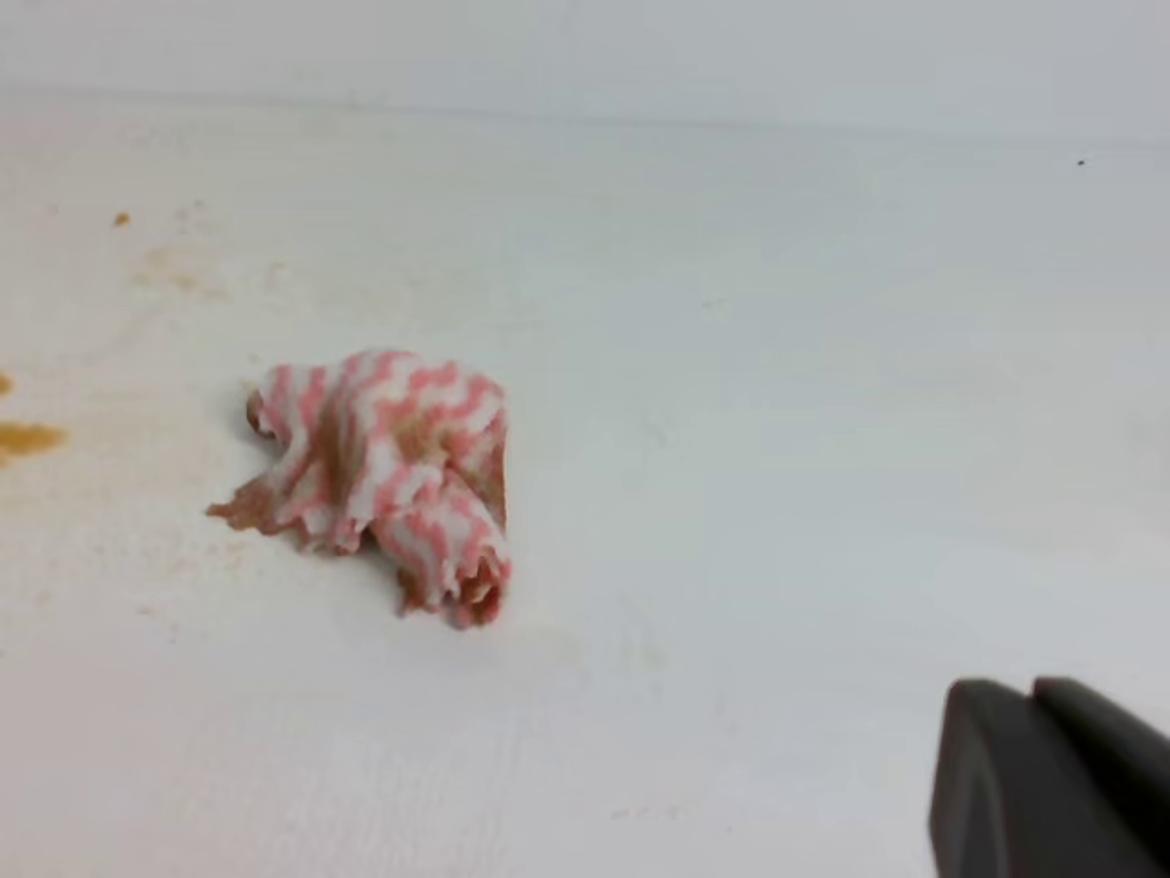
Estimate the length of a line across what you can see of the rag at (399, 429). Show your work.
True size ≈ 7.2 cm
Edges: (356, 551), (425, 360)
Apparent size = √((425 − 356)² + (551 − 360)²) = 203 px
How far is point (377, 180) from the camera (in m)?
0.552
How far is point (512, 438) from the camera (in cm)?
41.0
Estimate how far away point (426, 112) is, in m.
0.611
